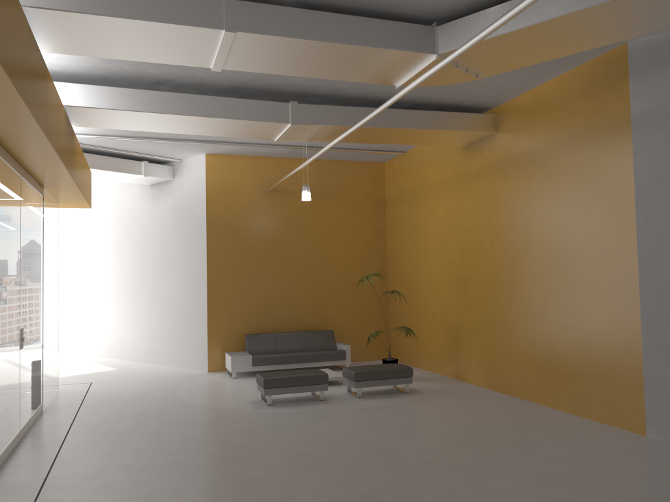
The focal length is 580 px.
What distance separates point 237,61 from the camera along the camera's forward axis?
600cm

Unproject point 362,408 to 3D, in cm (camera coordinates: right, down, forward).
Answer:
(39, 223, 822)

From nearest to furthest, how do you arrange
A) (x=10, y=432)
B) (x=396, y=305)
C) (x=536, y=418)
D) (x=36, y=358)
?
1. (x=10, y=432)
2. (x=536, y=418)
3. (x=36, y=358)
4. (x=396, y=305)

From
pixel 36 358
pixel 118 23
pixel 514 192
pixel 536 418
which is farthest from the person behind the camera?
pixel 514 192

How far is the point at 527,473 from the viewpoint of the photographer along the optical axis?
5.35 meters

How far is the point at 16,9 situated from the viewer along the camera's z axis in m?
4.28

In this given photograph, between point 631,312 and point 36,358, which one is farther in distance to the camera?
point 36,358

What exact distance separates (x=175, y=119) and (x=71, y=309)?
10.1 m

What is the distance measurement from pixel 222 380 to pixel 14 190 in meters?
5.40

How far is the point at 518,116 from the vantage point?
863cm

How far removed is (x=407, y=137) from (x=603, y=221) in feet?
11.0

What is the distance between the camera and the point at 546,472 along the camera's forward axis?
537 centimetres

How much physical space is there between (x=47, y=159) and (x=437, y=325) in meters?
7.24

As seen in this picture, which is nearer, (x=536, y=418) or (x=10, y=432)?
(x=10, y=432)

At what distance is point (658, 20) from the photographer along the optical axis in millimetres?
5253

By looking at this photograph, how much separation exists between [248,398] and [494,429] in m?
3.93

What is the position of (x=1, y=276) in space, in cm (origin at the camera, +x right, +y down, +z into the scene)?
(-346, 26, 603)

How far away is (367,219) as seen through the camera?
1310cm

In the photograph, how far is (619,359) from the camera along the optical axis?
22.4 ft

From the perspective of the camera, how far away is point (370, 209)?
43.1 feet

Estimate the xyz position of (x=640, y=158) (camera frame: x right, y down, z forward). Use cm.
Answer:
(346, -105, 659)

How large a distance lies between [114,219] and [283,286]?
5104 mm

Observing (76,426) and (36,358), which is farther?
(36,358)
